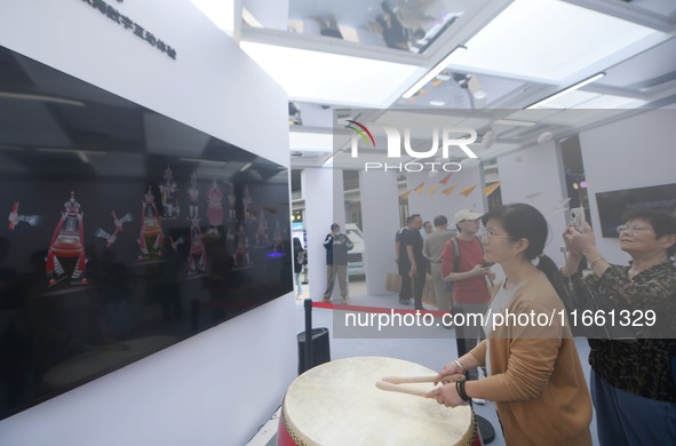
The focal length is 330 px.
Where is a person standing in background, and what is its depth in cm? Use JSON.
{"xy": [467, 275], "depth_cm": 291.1}
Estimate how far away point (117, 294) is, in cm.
234.0
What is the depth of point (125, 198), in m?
2.435
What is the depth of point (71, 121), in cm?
213.8
